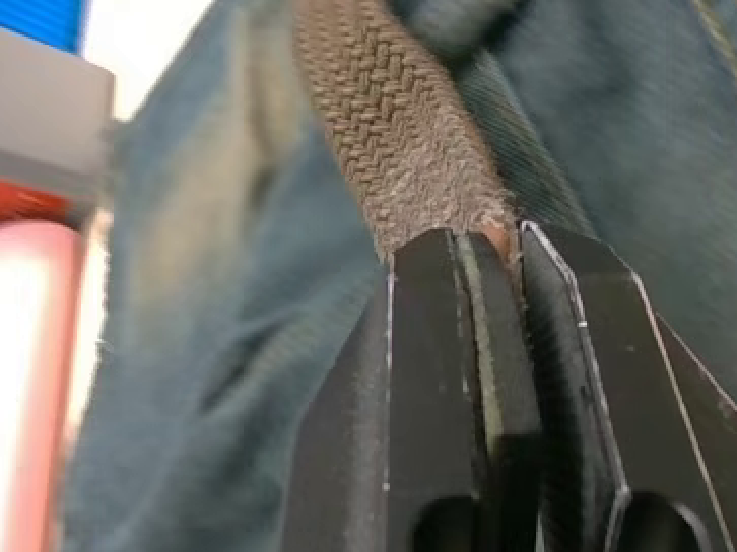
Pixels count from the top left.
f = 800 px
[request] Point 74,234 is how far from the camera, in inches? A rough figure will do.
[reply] 19in or so.
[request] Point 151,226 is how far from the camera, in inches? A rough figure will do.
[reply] 14in or so.
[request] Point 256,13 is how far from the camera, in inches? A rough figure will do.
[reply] 12in or so.
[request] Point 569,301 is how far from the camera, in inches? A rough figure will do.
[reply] 3in or so.
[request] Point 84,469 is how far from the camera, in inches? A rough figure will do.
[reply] 14in or so.
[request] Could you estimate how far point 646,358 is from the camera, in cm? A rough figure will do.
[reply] I'd estimate 7cm.
